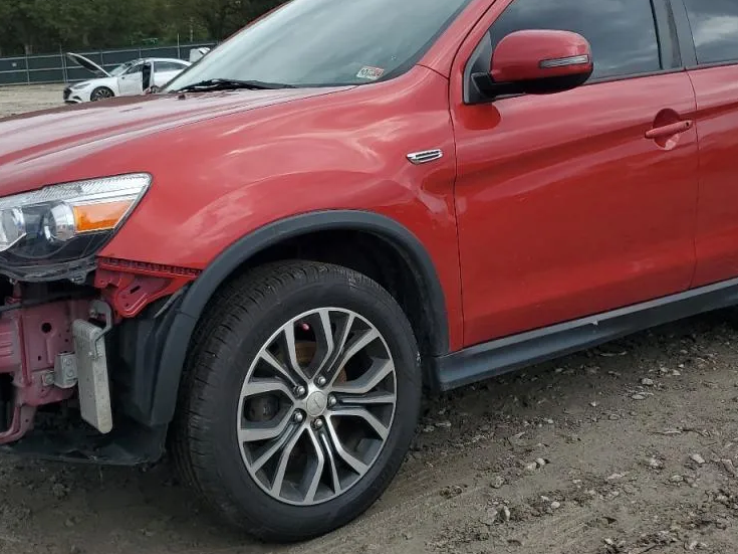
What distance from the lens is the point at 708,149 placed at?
13.3 feet

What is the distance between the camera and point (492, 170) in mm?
3398

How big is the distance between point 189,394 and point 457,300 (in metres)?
0.97

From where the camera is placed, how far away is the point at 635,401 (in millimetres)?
4203

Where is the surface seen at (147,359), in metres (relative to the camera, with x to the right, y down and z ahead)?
(-0.60, 0.22, 2.76)

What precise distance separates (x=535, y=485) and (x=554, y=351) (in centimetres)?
49

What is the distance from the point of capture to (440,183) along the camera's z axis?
3281 mm

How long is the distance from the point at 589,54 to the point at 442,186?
73 centimetres

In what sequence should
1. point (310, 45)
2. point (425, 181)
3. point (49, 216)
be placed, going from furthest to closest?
point (310, 45) > point (425, 181) > point (49, 216)

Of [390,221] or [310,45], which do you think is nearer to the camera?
[390,221]

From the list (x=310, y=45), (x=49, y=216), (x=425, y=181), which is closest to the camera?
(x=49, y=216)

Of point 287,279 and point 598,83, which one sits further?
point 598,83

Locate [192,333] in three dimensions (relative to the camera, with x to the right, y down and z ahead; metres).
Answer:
(-0.49, 0.15, 2.85)

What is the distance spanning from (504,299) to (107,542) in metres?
1.51

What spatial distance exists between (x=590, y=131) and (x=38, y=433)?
2.11 meters

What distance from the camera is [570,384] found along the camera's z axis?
444 cm

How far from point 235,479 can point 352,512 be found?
0.46 meters

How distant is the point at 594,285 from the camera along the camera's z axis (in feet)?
12.4

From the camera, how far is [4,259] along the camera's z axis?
8.83ft

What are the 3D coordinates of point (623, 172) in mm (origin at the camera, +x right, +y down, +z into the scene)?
(940, -387, 3767)

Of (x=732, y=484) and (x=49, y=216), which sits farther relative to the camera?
(x=732, y=484)

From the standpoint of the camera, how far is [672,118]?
3.93m

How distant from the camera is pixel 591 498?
3349 mm
